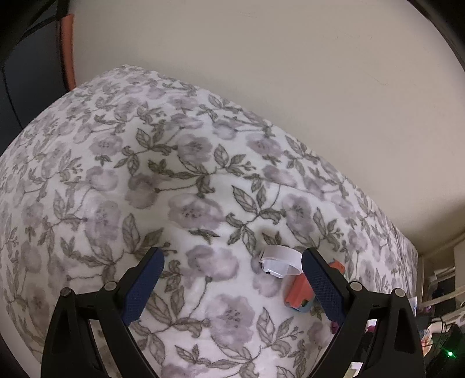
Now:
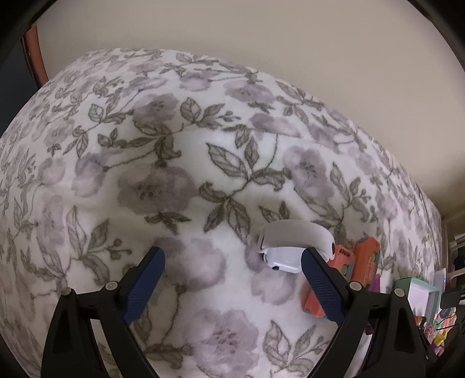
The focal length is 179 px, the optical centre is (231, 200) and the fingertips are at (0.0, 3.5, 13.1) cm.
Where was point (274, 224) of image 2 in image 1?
[270, 246]
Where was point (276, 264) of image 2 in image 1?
[268, 270]
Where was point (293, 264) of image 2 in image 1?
[280, 271]
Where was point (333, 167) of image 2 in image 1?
[316, 211]
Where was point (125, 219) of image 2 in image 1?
[174, 229]
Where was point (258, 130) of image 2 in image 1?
[267, 180]
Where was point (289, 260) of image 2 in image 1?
[277, 269]
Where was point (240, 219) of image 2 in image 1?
[250, 240]
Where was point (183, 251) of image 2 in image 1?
[213, 255]
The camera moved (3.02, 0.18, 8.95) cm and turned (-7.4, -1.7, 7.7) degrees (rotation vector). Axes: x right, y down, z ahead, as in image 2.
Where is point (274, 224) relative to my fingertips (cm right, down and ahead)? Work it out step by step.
Same point in image 1: (270, 246)
Lens distortion: too large to triangulate
Estimated depth ≈ 13.0 cm
Right of the camera = (x - centre x) · depth / focal length = (274 - 231) · 13.0 / 179 = 3.1 cm
Down from the camera = (y - centre y) · depth / focal length = (224 - 200) · 13.0 / 179 = 1.7 cm
From the fingertips = (right, down, depth) - fingertips = (3.1, 1.7, 13.0) - (0.0, 3.5, 13.1) = (3.1, -1.8, -0.1) cm
If I closed now, would that point be between the fingertips? maybe
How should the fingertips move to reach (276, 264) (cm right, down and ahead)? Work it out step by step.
Same point in image 1: (268, 270)
Lens distortion: too large to triangulate
Estimated depth ≈ 13.8 cm
Right of the camera ≈ 3.7 cm
Down from the camera ≈ 5.3 cm
From the fingertips = (right, down, depth) - fingertips = (3.7, 5.3, 13.8) - (0.0, 3.5, 13.1) = (3.7, 1.8, 0.7) cm
If I closed now, would that point be between the fingertips? no
